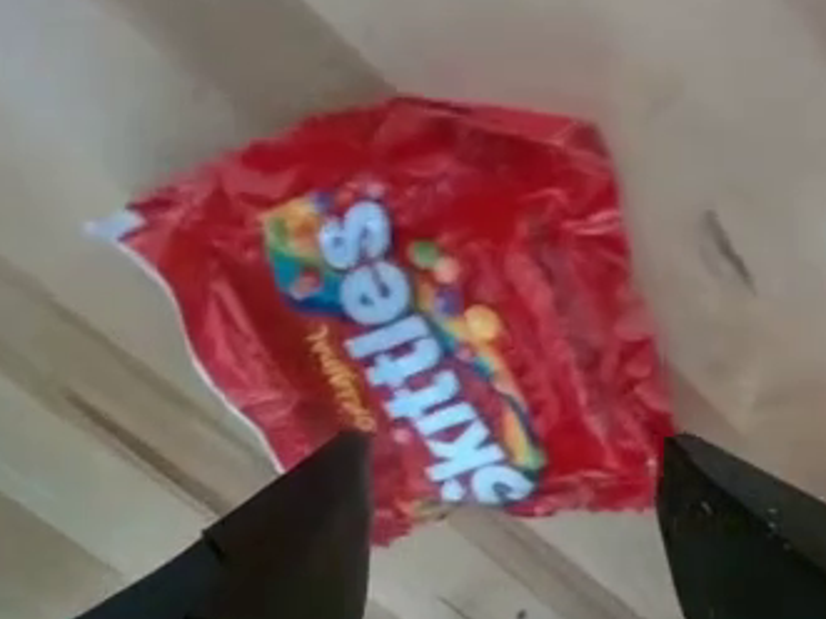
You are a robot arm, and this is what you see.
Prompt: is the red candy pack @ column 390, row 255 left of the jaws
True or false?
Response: true

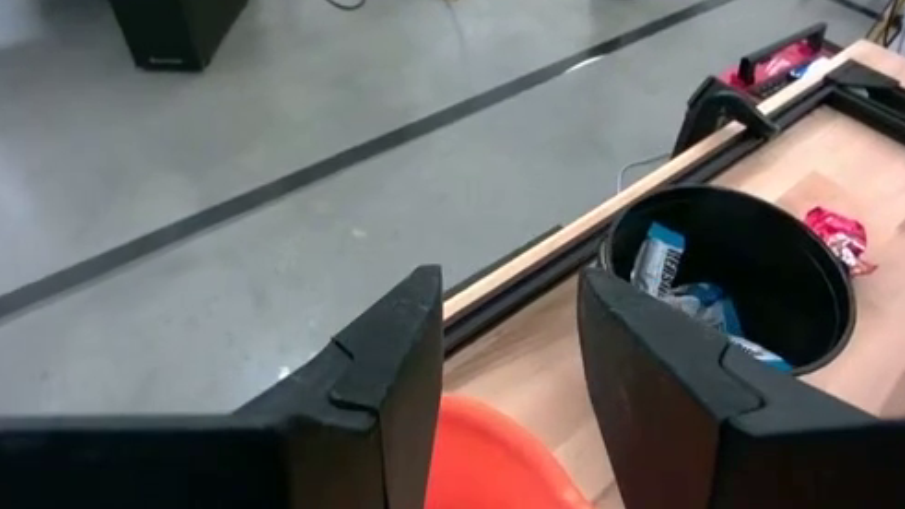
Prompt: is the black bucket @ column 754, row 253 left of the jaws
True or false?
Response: false

